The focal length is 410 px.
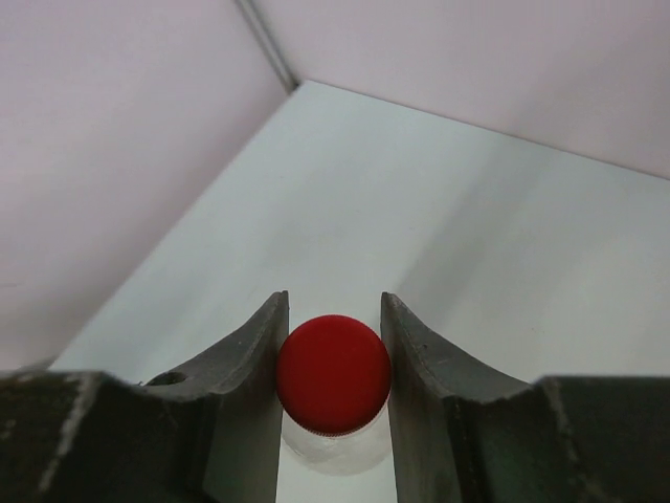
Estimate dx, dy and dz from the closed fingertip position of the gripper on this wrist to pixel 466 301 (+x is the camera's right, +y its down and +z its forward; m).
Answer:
(0.151, 0.039, 0.335)

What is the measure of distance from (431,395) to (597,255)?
479 millimetres

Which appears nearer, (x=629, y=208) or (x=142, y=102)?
(x=629, y=208)

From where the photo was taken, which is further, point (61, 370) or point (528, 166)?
point (61, 370)

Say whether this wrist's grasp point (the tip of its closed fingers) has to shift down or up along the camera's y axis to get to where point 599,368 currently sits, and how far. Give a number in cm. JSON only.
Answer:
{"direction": "down", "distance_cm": 9.7}

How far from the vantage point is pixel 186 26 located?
2.179 ft

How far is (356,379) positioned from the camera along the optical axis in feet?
0.34

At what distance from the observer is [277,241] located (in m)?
0.64

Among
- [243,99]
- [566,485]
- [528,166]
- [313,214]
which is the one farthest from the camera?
[243,99]

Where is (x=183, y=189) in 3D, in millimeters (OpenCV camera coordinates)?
(-300, -125, 785)

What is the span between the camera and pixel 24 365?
0.71 meters

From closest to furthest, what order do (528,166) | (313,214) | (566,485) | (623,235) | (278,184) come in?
(566,485) < (623,235) < (528,166) < (313,214) < (278,184)

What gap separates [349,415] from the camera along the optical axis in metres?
0.10

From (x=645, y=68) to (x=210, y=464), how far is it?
49.7 cm

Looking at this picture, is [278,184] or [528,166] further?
[278,184]

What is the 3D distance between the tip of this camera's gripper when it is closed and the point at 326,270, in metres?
0.43

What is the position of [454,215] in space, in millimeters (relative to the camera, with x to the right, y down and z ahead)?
(154, -52, 546)

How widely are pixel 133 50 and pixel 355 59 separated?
0.34 meters

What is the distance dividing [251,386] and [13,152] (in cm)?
68.2

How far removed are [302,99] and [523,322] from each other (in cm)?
57.6

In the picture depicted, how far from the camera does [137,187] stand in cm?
72.0

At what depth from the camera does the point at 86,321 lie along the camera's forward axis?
2.474ft

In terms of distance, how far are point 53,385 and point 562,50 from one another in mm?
519

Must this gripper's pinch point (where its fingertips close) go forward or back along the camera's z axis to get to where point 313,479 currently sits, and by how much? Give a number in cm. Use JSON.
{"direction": "forward", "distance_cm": 30.0}

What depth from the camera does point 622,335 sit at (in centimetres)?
40.9

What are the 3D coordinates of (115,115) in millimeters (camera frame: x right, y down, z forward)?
(-356, -220, 645)

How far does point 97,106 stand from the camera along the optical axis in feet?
2.04
